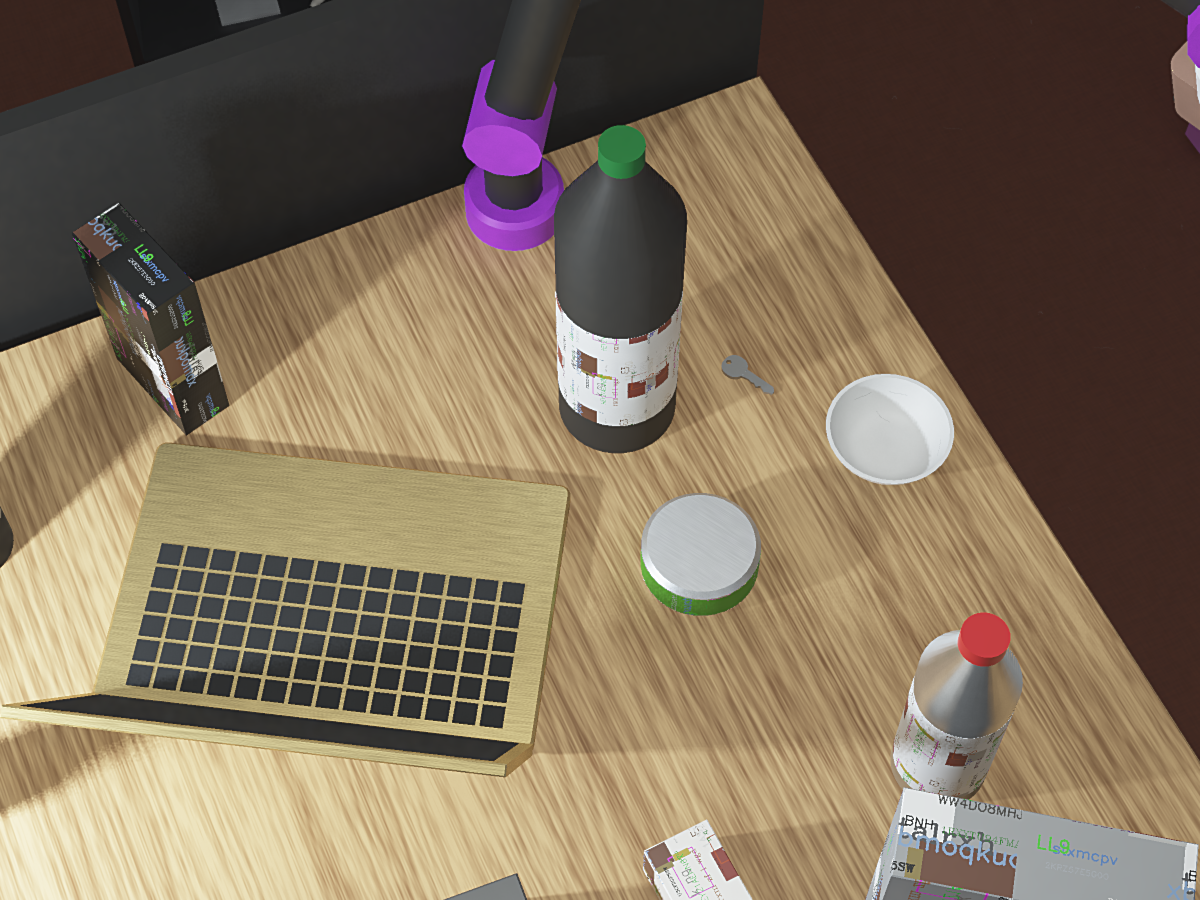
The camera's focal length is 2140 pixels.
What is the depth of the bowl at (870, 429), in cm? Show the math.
True span ≈ 9.3 cm
Edges: (826, 429), (953, 429)
Span in pixels = 953 - 826 = 127 px
Distance = focal length × true span / span in pixels = 2140 × 9.3 / 127 = 156.7 cm
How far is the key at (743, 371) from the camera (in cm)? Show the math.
True span ≈ 4.2 cm
Edges: (723, 361), (772, 386)
Span in pixels = √((772 - 723)² + (386 - 361)²) = 55 px
Distance = focal length × true span / span in pixels = 2140 × 4.2 / 55 = 163.4 cm
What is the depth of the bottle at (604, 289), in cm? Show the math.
True span ≈ 8.5 cm
Edges: (556, 289), (682, 289)
Span in pixels = 682 - 556 = 126 px
Distance = focal length × true span / span in pixels = 2140 × 8.5 / 126 = 144.4 cm
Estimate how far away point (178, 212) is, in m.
1.625
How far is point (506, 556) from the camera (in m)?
1.530
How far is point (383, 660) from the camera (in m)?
1.488
